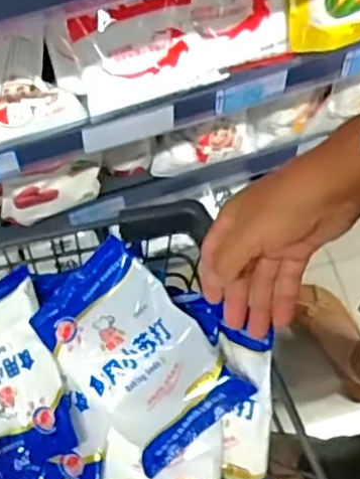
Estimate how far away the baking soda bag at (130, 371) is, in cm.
56.8
